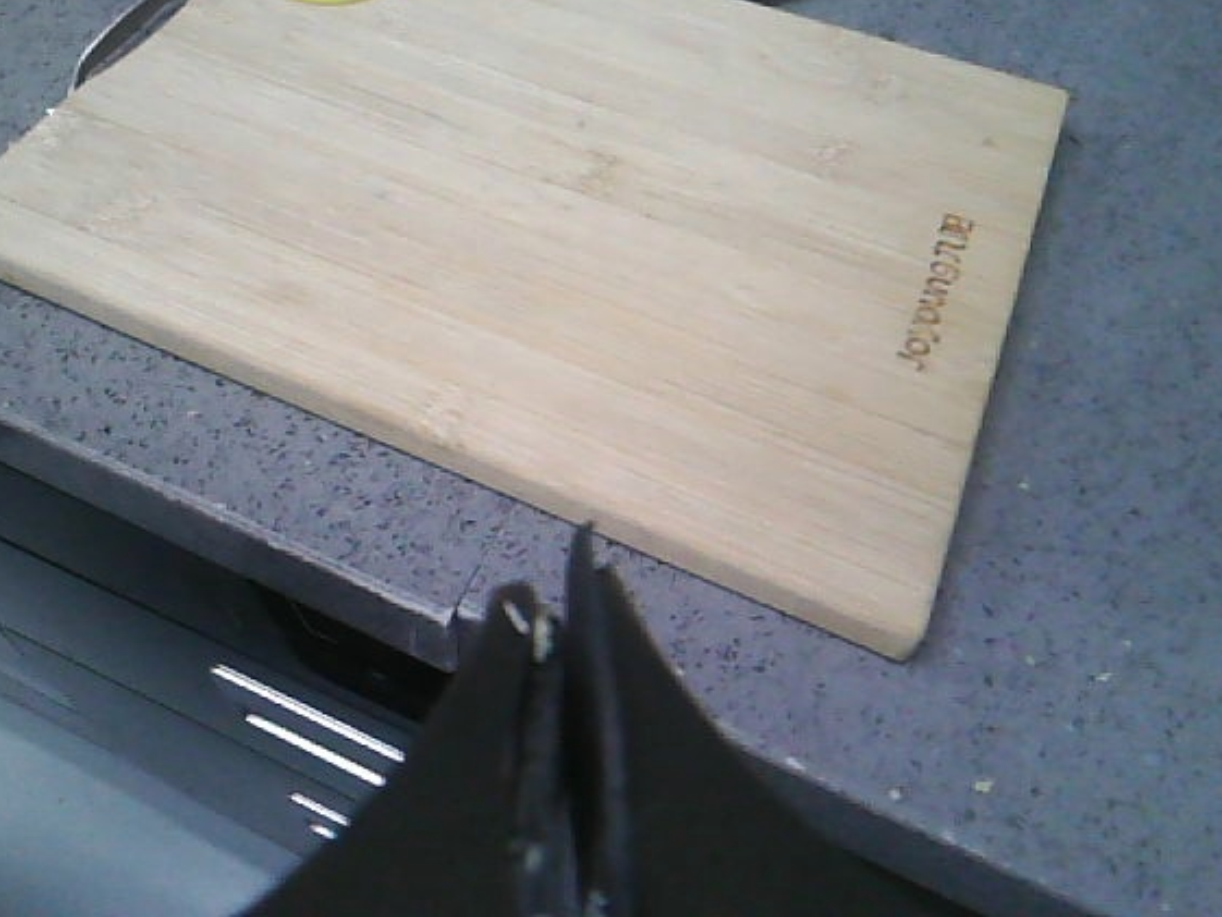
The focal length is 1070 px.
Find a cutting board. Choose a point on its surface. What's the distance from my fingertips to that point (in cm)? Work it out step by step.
Where the fingertips would meet: at (567, 663), depth ≈ 11.7 cm
Cutting board: at (656, 253), depth ≈ 34.8 cm
Forward = object depth - fingertip depth = 34.8 - 11.7 = 23.1 cm
Right of the fingertips ≈ 3.5 cm
Down from the fingertips ≈ -6.9 cm
Total distance = √(forward² + right² + down²) = √(23.1² + 3.5² + (-6.9)²) = 24.4 cm
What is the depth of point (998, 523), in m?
0.31
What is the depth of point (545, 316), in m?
0.33
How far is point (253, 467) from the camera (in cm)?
31.7
